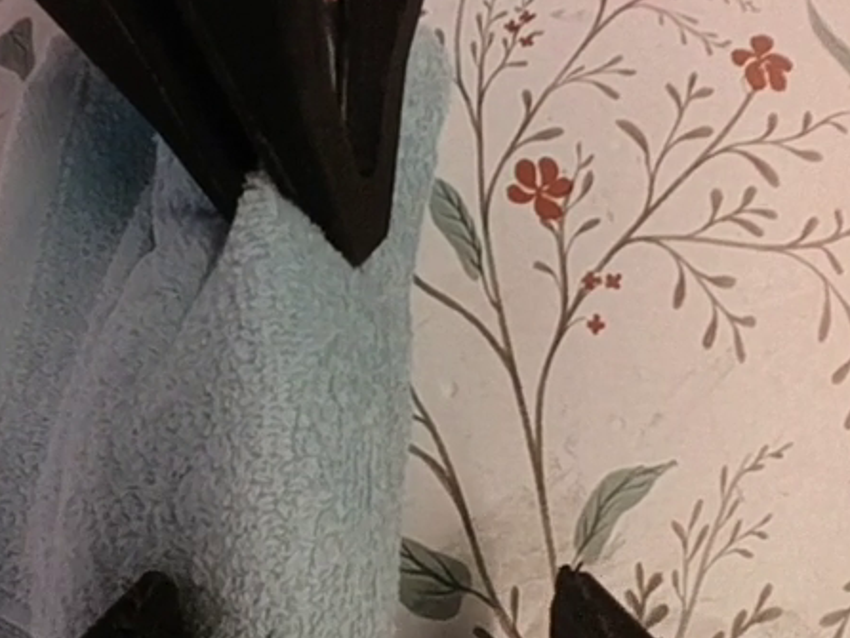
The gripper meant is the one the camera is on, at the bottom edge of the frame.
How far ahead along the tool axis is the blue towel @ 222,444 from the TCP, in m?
About 0.008 metres
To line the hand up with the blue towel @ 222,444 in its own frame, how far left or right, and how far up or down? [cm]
2.1 centimetres to the left; 2.7 centimetres up
